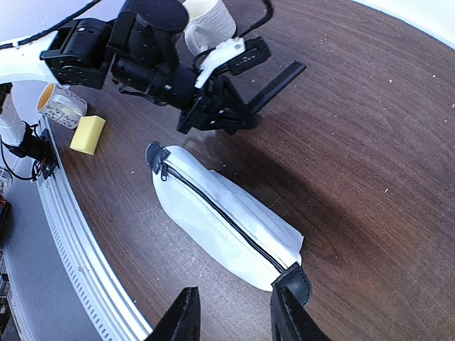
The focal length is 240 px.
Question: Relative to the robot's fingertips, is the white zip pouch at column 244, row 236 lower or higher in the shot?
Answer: higher

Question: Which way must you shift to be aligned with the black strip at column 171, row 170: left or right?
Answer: left

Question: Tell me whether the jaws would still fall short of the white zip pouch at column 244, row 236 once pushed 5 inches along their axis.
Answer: no

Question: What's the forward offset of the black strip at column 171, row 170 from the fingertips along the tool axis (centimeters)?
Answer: 17.4

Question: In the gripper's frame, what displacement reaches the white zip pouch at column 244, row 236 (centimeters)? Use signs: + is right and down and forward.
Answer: [0.9, 4.7, 9.9]

